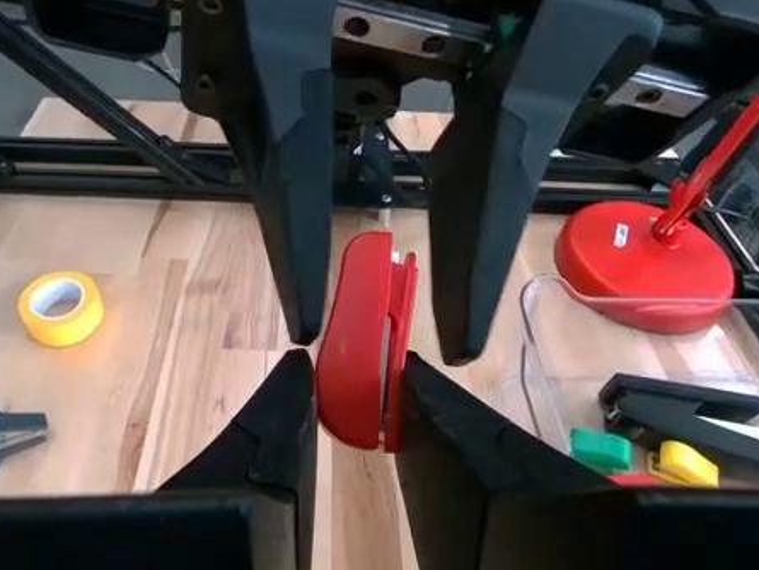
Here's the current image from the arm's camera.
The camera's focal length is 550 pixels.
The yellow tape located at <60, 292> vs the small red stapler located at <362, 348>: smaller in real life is the small red stapler.
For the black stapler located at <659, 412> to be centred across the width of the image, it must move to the left.
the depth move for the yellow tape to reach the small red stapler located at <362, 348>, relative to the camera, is closer
